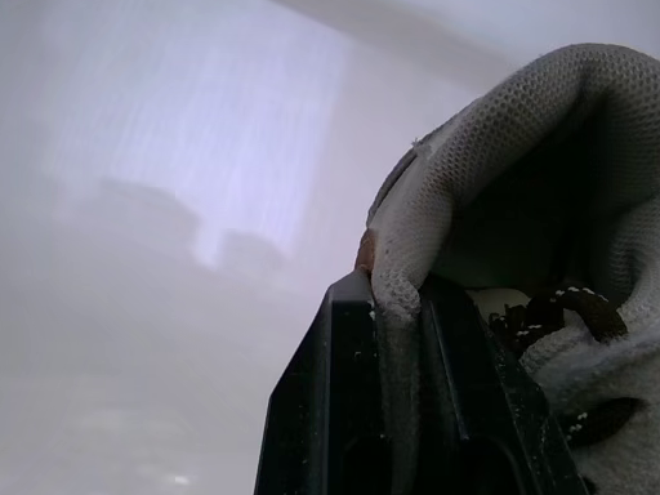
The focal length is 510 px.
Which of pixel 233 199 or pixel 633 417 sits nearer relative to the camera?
pixel 633 417

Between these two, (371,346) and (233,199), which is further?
(233,199)

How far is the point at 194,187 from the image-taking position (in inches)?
28.70

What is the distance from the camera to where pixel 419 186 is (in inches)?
3.10

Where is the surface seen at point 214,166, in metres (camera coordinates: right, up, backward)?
(-0.167, 0.117, -0.742)

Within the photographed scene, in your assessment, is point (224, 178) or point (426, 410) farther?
point (224, 178)

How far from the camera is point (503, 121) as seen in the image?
0.246ft

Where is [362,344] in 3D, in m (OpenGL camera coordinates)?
(0.005, -0.013, -0.069)

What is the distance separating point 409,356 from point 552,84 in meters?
0.045

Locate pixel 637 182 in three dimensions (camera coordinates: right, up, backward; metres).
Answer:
(0.050, 0.011, -0.081)

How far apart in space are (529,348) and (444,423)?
0.022 m

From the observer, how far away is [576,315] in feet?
0.258

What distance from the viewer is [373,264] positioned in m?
0.081

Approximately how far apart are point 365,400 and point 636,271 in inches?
2.07

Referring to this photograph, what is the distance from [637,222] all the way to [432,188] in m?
0.036

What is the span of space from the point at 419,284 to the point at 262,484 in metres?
0.038

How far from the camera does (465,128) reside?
0.076 meters

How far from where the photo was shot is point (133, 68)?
73.7cm

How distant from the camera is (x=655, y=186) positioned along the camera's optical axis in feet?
0.264

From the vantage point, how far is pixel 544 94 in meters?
0.074

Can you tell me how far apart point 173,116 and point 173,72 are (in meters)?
0.067
